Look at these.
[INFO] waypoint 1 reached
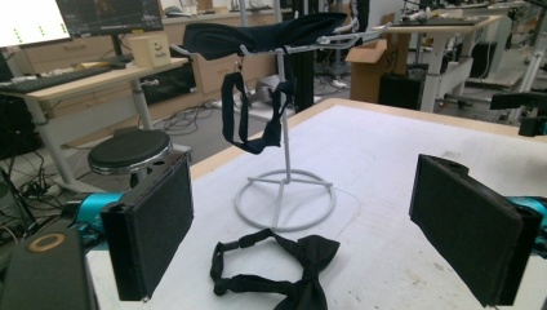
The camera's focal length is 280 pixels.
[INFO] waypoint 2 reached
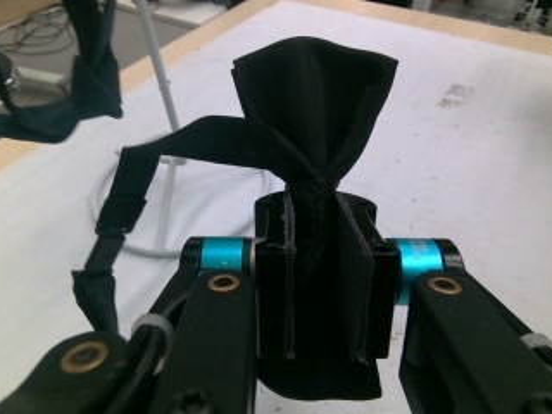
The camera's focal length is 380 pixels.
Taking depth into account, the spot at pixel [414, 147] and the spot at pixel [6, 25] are 255.5cm apart.
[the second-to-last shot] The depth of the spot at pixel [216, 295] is 26.4cm.
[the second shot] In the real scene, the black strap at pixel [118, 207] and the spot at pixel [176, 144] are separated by 2.7cm, point to point.
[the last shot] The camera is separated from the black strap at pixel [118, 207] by 11.1cm.
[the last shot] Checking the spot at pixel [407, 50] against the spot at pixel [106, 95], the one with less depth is the spot at pixel [106, 95].
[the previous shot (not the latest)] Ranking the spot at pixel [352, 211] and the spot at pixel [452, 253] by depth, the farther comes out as the spot at pixel [352, 211].
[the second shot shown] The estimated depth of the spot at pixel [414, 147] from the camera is 32.1cm.
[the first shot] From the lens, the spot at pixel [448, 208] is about 8.0cm away.
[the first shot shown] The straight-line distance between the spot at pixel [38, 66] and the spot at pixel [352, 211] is 238.2cm.
